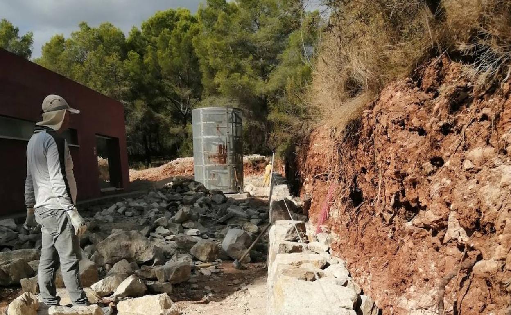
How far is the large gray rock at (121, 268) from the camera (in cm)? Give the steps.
Endpoints: (107, 271), (133, 271)
Actual size ≈ 34.0 cm
Size in the image = 133 - 107 = 26 px
Focal length ≈ 380 px
Distance from the camera = focal length × actual size / size in the image = 380 × 34.0 / 26 = 496.9 cm
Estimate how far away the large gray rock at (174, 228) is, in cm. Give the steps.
Endpoints: (168, 228), (183, 228)
Actual size ≈ 32.4 cm
Size in the image = 183 - 168 = 15 px
Distance from the camera = focal length × actual size / size in the image = 380 × 32.4 / 15 = 820.8 cm
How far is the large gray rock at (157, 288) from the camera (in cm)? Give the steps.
Endpoints: (146, 286), (172, 288)
Actual size ≈ 32.2 cm
Size in the image = √((172 - 146)² + (288 - 286)²) = 26 px
Distance from the camera = focal length × actual size / size in the image = 380 × 32.2 / 26 = 470.6 cm
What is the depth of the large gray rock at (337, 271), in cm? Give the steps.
Endpoints: (323, 272), (348, 272)
Actual size ≈ 23.4 cm
Size in the image = 348 - 323 = 25 px
Distance from the camera = focal length × actual size / size in the image = 380 × 23.4 / 25 = 355.7 cm
